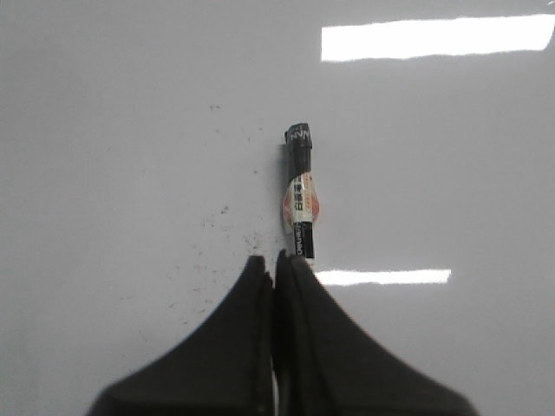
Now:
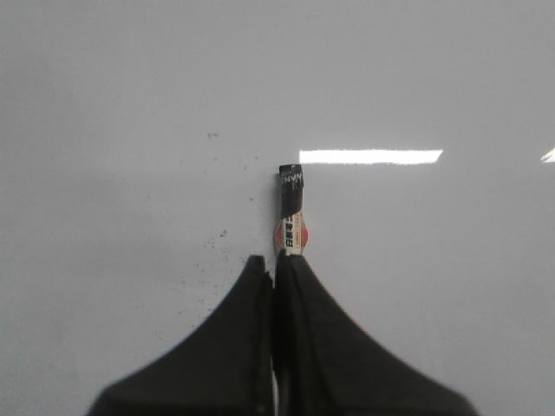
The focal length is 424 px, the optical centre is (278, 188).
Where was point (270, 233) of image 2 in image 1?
[277, 208]
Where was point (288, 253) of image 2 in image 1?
[297, 221]
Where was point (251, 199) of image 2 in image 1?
[255, 172]
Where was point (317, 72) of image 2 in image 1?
[320, 45]
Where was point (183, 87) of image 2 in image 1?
[185, 64]
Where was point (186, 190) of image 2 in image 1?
[184, 164]
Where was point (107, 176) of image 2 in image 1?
[100, 152]
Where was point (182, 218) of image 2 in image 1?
[179, 194]
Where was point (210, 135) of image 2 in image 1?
[211, 108]
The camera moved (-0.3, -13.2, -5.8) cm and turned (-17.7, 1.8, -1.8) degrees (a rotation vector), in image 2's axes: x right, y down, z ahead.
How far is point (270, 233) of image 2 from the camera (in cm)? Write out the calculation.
Same point in image 1: (277, 208)
Lens distortion: small
With the camera's turn undone = (277, 208) rotated by (17.7, -1.8, 1.8) degrees = (265, 74)
Shift in y = 74 - 233 = -159 px
Pixels from centre = 74 - 188 = -114 px
Depth = (focal length × move down - pixels from centre × move ahead) / shift = (424 × (-13.2) - (-114) × (-5.8)) / (-159) = (-5596.8 - 661.2) / (-159) = -6258 / (-159) = 39.4 cm
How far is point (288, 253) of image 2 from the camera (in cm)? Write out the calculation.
Same point in image 1: (297, 221)
Lens distortion: small
With the camera's turn undone = (297, 221) rotated by (17.7, -1.8, 1.8) degrees = (285, 89)
Shift in y = 89 - 253 = -164 px
Pixels from centre = 89 - 188 = -99 px
Depth = (focal length × move down - pixels from centre × move ahead) / shift = (424 × (-13.2) - (-99) × (-5.8)) / (-164) = (-5596.8 - 574.2) / (-164) = -6171 / (-164) = 37.6 cm
